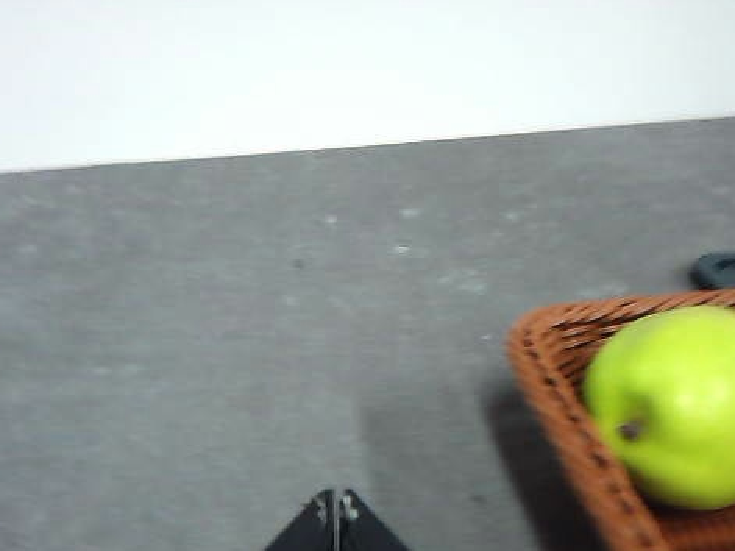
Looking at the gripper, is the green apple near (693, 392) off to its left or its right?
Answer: right
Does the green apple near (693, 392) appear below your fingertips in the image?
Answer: no
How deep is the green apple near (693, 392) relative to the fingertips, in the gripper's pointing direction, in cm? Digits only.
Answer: 10.3
